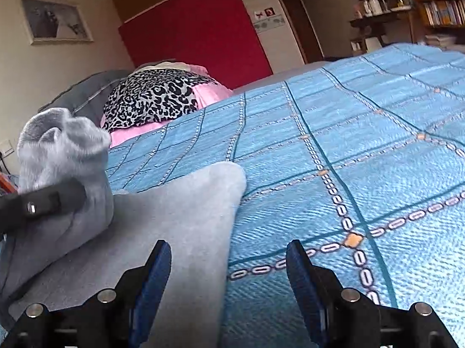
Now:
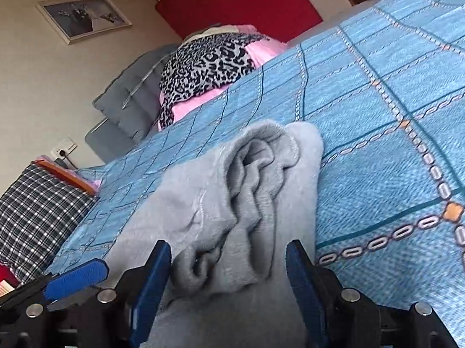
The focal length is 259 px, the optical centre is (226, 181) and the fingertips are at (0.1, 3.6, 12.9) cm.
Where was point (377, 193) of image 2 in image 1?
[287, 224]
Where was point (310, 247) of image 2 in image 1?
[224, 263]
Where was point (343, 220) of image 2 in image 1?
[255, 244]
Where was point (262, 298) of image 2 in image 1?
[180, 300]
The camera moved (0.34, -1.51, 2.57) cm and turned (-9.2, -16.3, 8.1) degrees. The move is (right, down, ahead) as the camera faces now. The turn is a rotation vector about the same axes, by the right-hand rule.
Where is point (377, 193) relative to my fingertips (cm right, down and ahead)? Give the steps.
Same point in image 1: (287, 224)
Lens distortion: large, but it mostly cancels out here
Corrected for the turn = (287, 224) rotated by (9.2, 16.3, -8.1) degrees = (375, 169)
Shift in y = 169 - 193 = -24 px
Pixels from centre = 169 - 181 = -12 px
Depth = (focal length · move down - pixels from centre · move ahead) / shift = (259 · (-1.51) - (-12) · 2.57) / (-24) = (-391.09 - (-30.84)) / (-24) = -360.25 / (-24) = 15.0 cm
Right of the camera ≈ 10.0 cm
Down from the camera ≈ 0.8 cm
Offset = (right, down, depth) - fingertips = (10.0, 0.8, 15.0) - (0.1, 3.6, 12.9) = (9.9, -2.8, 2.1) cm
If I closed now, would that point be between the fingertips? no
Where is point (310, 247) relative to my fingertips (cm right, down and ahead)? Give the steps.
Same point in image 1: (224, 263)
Lens distortion: small
Corrected for the turn = (224, 263) rotated by (9.2, 16.3, -8.1) degrees = (307, 216)
Shift in y = 216 - 247 = -31 px
Pixels from centre = 216 - 181 = 35 px
Depth = (focal length · move down - pixels from centre · move ahead) / shift = (259 · (-1.51) - 35 · 2.57) / (-31) = (-391.09 - 89.95) / (-31) = -481.04 / (-31) = 15.5 cm
Right of the camera ≈ 5.4 cm
Down from the camera ≈ 4.2 cm
Offset = (right, down, depth) - fingertips = (5.4, 4.2, 15.5) - (0.1, 3.6, 12.9) = (5.3, 0.6, 2.6) cm
If I closed now, would that point be between the fingertips? no
